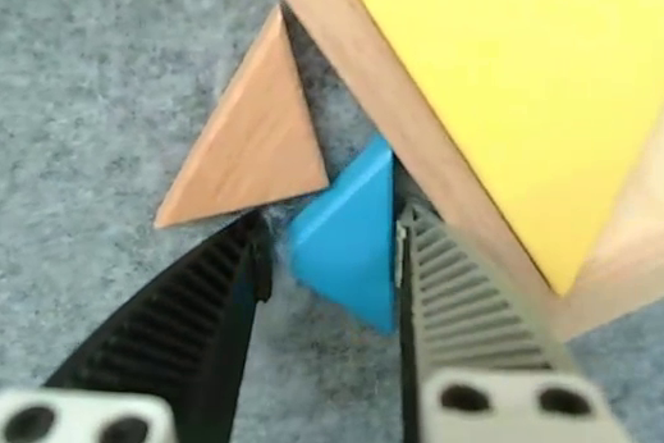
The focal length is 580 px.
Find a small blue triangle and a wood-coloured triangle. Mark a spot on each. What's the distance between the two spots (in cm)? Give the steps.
Small blue triangle: pixel (343, 241), depth ~ 11.1 cm
Wood-coloured triangle: pixel (252, 146), depth ~ 10.1 cm
Difference in the image plane ~ 2.5 cm
Depth difference = 11.1 - 10.1 = 1.0 cm
Total distance = sqrt(difference in the image plane**2 + depth difference**2) = sqrt(2.5**2 + 1.0**2) = 2.7 cm
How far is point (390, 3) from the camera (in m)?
0.089
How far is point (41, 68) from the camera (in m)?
0.103
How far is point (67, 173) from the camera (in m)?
0.113
